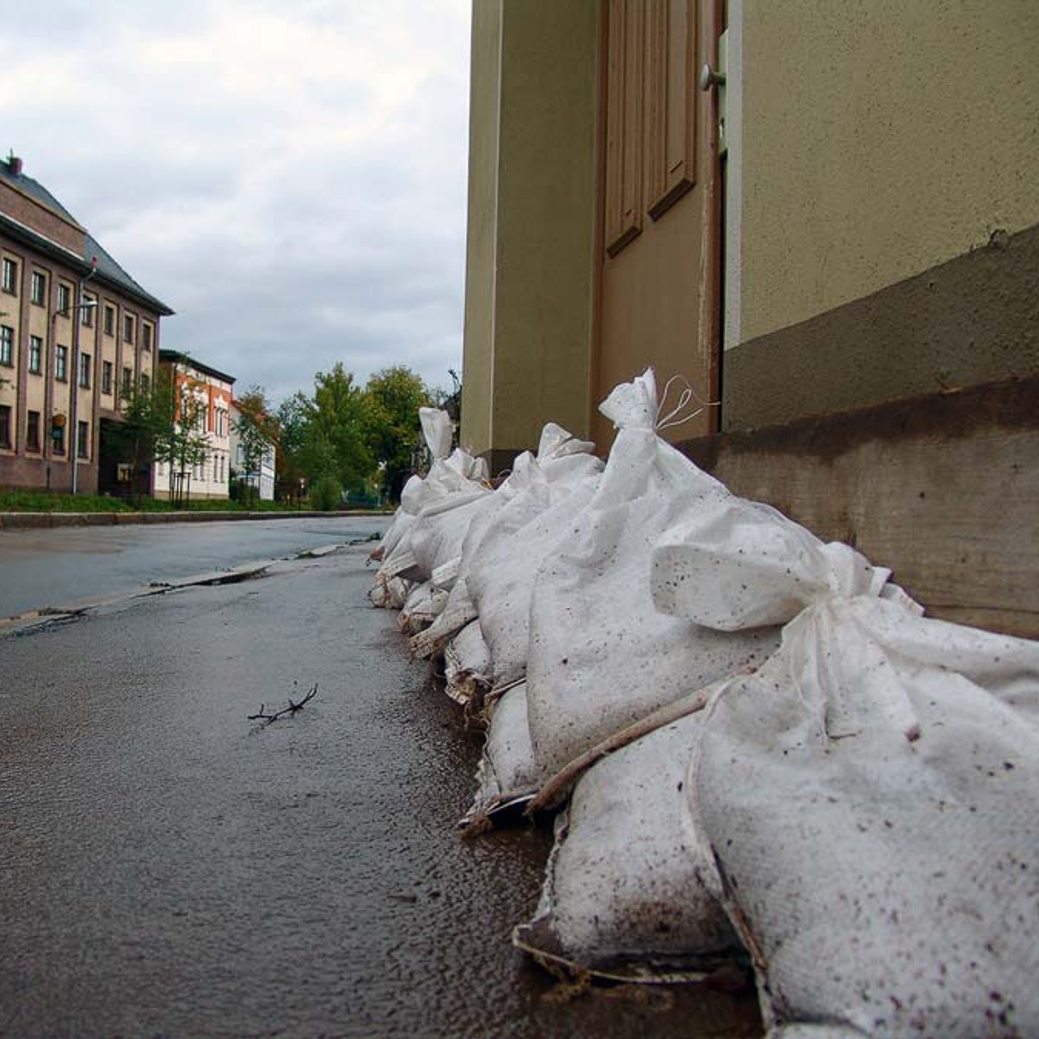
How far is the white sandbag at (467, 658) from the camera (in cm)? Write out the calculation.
Opposite edges: (467, 624), (466, 708)
Real span ≈ 19.9 cm
Span in the image = √((467 - 466)² + (708 - 624)²) = 84 px
Focal length ≈ 950 px
Distance = focal length × real span / span in the image = 950 × 19.9 / 84 = 225.1 cm
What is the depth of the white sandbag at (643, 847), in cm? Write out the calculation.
Opposite edges: (683, 717), (682, 983)
Real span ≈ 28.8 cm
Span in the image = √((683 - 682)² + (983 - 717)²) = 266 px
Distance = focal length × real span / span in the image = 950 × 28.8 / 266 = 102.9 cm
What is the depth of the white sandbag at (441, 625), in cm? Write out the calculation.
Opposite edges: (467, 589), (415, 656)
Real span ≈ 23.6 cm
Span in the image = √((467 - 415)² + (656 - 589)²) = 85 px
Distance = focal length × real span / span in the image = 950 × 23.6 / 85 = 263.8 cm
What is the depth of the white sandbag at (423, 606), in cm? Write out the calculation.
Opposite edges: (434, 589), (407, 634)
Real span ≈ 19.2 cm
Span in the image = √((434 - 407)² + (634 - 589)²) = 52 px
Distance = focal length × real span / span in the image = 950 × 19.2 / 52 = 350.8 cm
